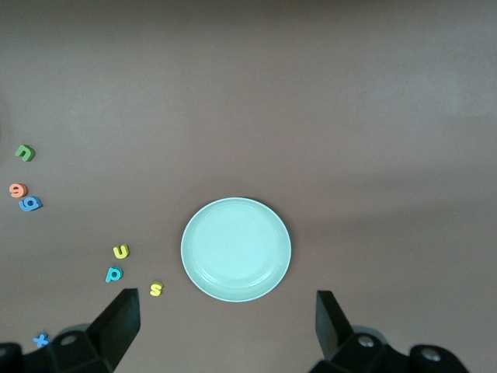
(1) Under 30 cm from my fingertips to the blue plate seen at (x=235, y=242)?
Solution: no
